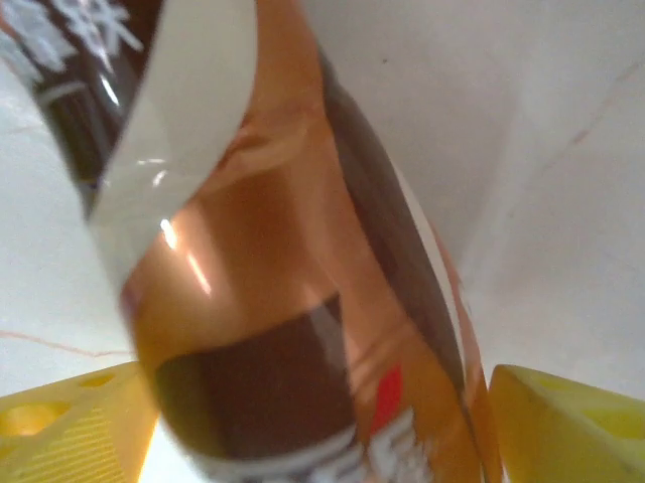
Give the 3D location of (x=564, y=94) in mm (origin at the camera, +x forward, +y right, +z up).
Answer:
(86, 53, 32)

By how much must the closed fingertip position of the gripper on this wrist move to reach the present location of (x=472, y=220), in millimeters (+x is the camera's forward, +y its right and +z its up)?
(6, 37, 39)

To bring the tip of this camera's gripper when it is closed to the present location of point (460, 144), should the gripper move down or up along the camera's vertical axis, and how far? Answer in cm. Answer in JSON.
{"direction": "up", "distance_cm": 5.6}

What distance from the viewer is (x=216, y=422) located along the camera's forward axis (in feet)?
0.20

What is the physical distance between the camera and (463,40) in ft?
0.26

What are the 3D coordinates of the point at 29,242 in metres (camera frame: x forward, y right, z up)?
(0.089, -0.066, 0.000)

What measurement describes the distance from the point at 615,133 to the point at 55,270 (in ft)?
0.45

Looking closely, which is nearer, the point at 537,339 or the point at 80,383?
the point at 80,383

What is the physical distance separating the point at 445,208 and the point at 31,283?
0.10 metres

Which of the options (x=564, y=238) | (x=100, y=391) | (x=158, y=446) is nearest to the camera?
(x=100, y=391)

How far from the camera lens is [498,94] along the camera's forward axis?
0.08 m

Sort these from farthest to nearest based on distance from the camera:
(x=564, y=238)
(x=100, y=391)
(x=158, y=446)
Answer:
(x=158, y=446), (x=564, y=238), (x=100, y=391)

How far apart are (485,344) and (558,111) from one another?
0.07 meters

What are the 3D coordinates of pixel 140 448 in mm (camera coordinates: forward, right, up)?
(85, -39, -45)

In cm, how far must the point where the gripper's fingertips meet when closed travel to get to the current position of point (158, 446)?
7.4

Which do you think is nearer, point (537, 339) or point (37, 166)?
point (37, 166)

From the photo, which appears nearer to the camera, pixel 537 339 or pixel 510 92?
pixel 510 92

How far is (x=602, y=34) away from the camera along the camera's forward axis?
81mm

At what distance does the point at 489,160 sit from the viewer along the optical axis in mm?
92

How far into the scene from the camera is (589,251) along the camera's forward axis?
0.11m

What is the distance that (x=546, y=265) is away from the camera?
4.31 inches

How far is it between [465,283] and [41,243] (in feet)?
0.35

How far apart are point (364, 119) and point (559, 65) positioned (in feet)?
0.14

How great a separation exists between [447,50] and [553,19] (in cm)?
2.2

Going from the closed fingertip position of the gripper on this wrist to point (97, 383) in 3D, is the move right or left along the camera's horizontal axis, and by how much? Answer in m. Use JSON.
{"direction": "left", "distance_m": 0.046}

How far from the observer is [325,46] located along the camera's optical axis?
0.08 meters

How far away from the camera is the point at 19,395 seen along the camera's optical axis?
7.3 cm
